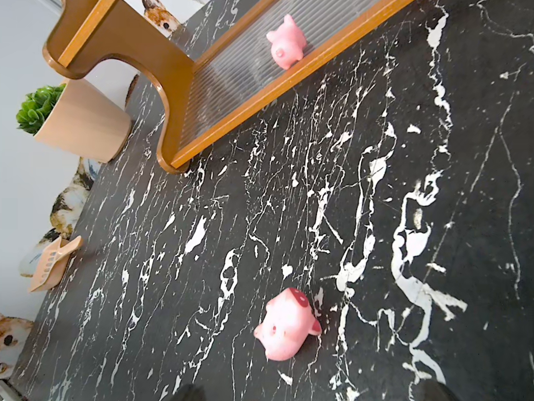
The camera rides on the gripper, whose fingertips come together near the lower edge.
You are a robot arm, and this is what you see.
[request] Please report the left/right offset of the pink pig toy at pixel (289,321) from the gripper. [cm]
[reply] 1.6 cm to the left
[request] What's the approach-axis offset to the pink pig toy at pixel (289,321) from the fingertips in cm?
[reply] 8.9 cm
